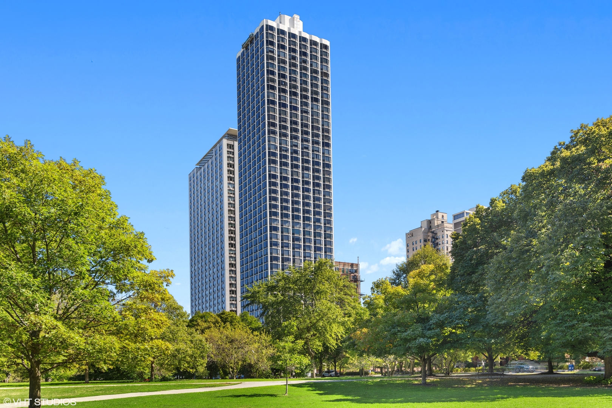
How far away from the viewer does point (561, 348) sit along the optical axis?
109 feet

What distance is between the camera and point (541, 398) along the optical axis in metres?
25.5

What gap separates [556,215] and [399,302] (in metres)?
15.0

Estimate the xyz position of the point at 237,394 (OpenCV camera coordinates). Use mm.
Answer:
(-4470, 12493, 31844)

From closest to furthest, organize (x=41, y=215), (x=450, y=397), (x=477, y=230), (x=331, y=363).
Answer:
(x=41, y=215), (x=450, y=397), (x=477, y=230), (x=331, y=363)

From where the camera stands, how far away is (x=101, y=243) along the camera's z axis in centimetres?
2188

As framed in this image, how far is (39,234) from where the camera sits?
803 inches

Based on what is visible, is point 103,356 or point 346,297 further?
point 346,297

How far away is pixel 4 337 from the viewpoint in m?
18.5

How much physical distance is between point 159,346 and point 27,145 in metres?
11.4

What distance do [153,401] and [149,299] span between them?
21.0 ft

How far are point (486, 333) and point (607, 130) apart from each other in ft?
55.8

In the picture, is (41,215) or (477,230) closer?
(41,215)

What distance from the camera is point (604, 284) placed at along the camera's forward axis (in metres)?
31.2

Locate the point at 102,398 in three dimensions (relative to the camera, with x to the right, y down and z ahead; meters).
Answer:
(-12.49, 11.96, 29.83)

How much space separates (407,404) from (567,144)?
22.5m

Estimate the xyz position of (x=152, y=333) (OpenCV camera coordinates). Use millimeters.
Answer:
(-7333, 6163, 23141)

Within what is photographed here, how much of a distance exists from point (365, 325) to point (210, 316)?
40.8 meters

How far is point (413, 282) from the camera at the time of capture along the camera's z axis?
139 feet

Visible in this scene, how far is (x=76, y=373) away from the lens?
6147 cm

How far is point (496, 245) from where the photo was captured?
4238cm

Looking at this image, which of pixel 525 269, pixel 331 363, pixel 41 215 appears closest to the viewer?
pixel 41 215

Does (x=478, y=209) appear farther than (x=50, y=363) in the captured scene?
Yes
